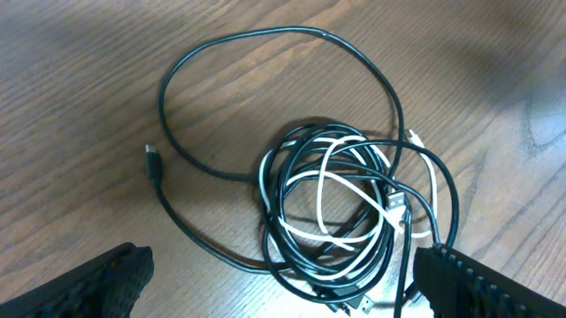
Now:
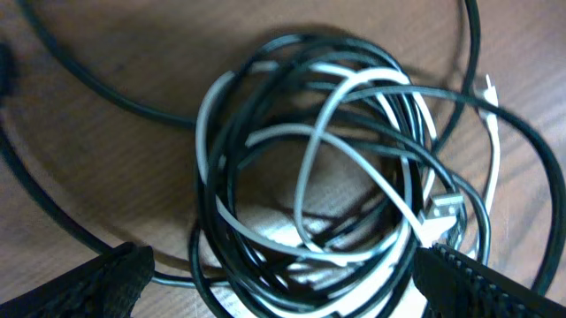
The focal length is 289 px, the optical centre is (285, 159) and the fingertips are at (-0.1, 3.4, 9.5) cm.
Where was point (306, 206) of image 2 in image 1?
[323, 218]
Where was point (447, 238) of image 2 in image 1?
[404, 219]
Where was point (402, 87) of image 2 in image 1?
[363, 142]
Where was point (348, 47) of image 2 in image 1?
[330, 127]
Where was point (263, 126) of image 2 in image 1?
[293, 174]
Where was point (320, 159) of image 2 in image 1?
[326, 189]
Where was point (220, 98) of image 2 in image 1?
[268, 163]
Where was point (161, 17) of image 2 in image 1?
[231, 127]
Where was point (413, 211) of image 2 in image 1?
[382, 207]
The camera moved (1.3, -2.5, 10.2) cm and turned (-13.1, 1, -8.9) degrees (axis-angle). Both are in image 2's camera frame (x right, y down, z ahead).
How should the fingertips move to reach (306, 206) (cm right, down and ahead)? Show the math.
Same point in image 1: (323, 218)
Lens distortion: small
Corrected for the turn = (323, 218) rotated by (13.1, -1, 8.9) degrees = (313, 156)
Disparity in y = 156 - 206 = -50 px
Pixels from centre = 156 - 159 = -3 px
Depth = (focal length × move down - pixels from centre × move ahead) / disparity = (289 × (-2.5) - (-3) × 10.2) / (-50) = (-722.5 - (-30.6)) / (-50) = -691.9 / (-50) = 13.8 cm
Right of the camera = (x - centre x) × depth / focal length = (306 - 285) × 13.8 / 289 = 1.0 cm
Down from the camera = (y - centre y) × depth / focal length = (206 - 159) × 13.8 / 289 = 2.2 cm
From the fingertips = (right, down, depth) - fingertips = (1.0, 2.2, 13.8) - (-0.1, 3.4, 9.5) = (1.1, -1.2, 4.3) cm
Would the fingertips close on that exact spot? no
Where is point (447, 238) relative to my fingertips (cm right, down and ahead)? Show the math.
Same point in image 1: (404, 219)
Lens distortion: small
Corrected for the turn = (404, 219) rotated by (13.1, -1, 8.9) degrees = (390, 169)
Disparity in y = 169 - 238 = -69 px
Pixels from centre = 169 - 159 = 10 px
Depth = (focal length × move down - pixels from centre × move ahead) / disparity = (289 × (-2.5) - 10 × 10.2) / (-69) = (-722.5 - 102) / (-69) = -824.5 / (-69) = 11.9 cm
Right of the camera = (x - centre x) × depth / focal length = (447 - 285) × 11.9 / 289 = 6.7 cm
Down from the camera = (y - centre y) × depth / focal length = (238 - 159) × 11.9 / 289 = 3.3 cm
From the fingertips = (right, down, depth) - fingertips = (6.7, 3.3, 11.9) - (-0.1, 3.4, 9.5) = (6.8, -0.1, 2.4) cm
Would the fingertips close on that exact spot? no
